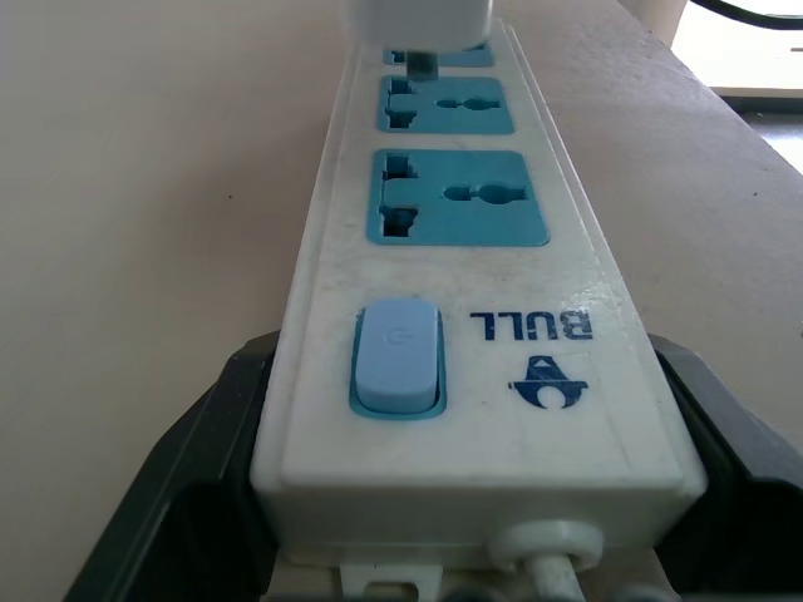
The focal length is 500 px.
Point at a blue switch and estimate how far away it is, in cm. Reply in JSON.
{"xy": [397, 364], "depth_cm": 6.6}
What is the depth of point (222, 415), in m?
0.067
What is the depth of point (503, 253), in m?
0.086
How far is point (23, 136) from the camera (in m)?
0.173
